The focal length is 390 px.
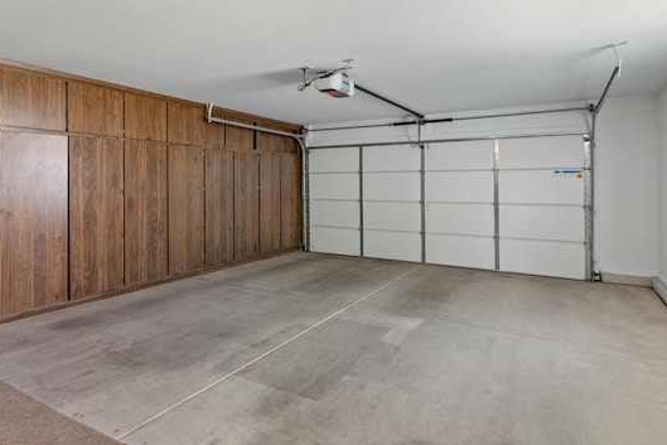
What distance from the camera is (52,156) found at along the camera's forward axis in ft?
13.9

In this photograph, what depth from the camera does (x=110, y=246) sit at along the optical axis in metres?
4.80

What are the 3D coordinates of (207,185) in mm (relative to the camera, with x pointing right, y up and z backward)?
(-1926, 568, -6073)

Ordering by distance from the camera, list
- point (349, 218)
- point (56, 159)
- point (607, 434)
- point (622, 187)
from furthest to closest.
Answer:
point (349, 218) → point (622, 187) → point (56, 159) → point (607, 434)

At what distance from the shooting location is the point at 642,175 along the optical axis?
510 centimetres

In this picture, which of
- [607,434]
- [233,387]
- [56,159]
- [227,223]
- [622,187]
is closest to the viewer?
[607,434]

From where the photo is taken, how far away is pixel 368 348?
10.5 ft

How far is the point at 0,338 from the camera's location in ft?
11.7

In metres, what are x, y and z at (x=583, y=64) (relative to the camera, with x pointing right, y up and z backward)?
(2.50, 1.58, -3.77)

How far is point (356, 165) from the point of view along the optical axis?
746 cm

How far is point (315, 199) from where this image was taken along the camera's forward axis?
8046mm

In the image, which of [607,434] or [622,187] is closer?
[607,434]

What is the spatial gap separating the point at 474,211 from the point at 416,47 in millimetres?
3639

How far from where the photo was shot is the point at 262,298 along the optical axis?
4725 mm

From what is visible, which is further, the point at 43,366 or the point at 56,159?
the point at 56,159

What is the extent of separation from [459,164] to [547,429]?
488 cm

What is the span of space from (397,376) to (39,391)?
2324 mm

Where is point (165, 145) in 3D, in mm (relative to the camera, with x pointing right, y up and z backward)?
(-2278, 1055, -5395)

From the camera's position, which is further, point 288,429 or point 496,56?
point 496,56

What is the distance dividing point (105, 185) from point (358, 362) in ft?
12.1

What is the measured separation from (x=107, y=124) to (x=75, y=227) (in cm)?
126

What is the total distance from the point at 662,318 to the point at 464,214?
9.87 feet

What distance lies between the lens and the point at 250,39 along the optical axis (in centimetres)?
324
